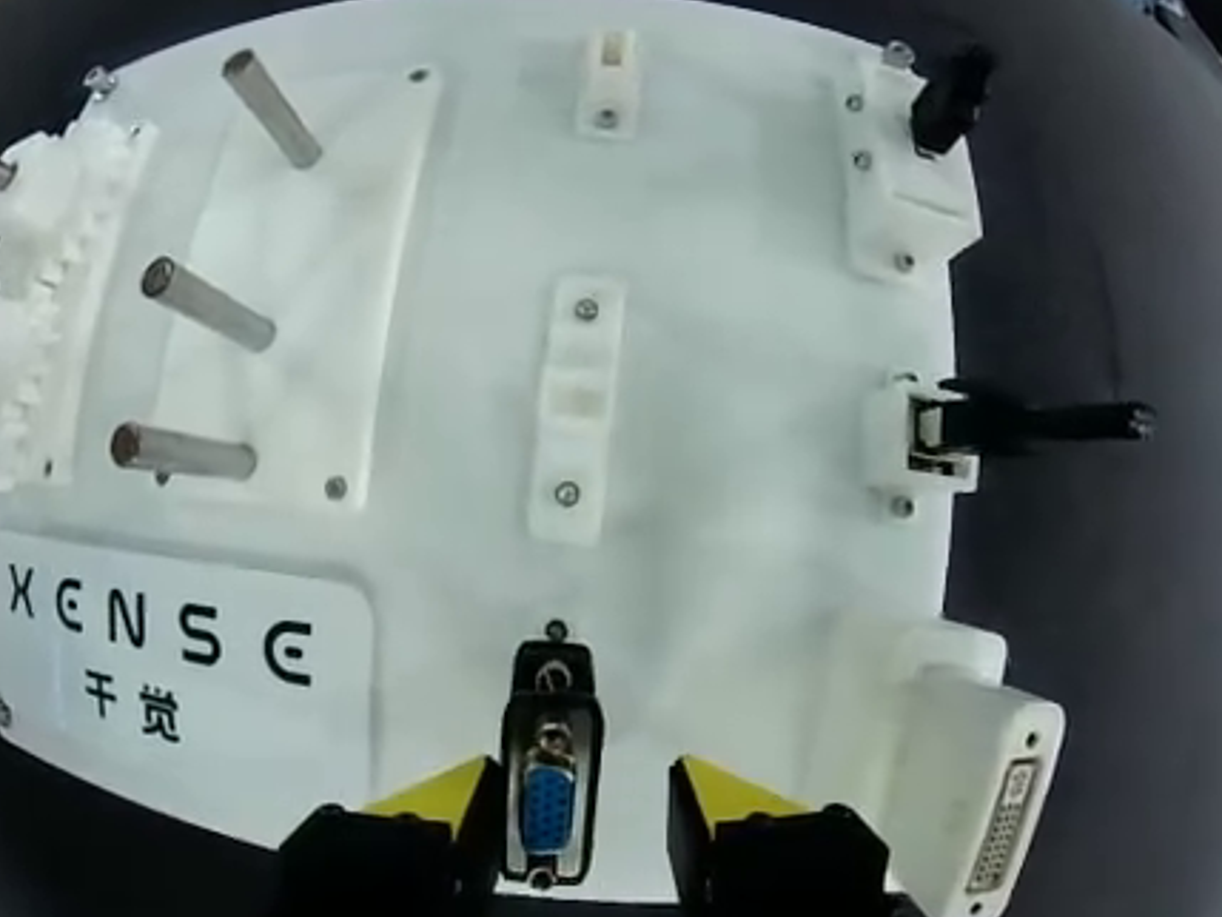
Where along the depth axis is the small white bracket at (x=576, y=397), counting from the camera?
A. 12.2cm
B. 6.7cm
A
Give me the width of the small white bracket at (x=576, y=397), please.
1.5cm
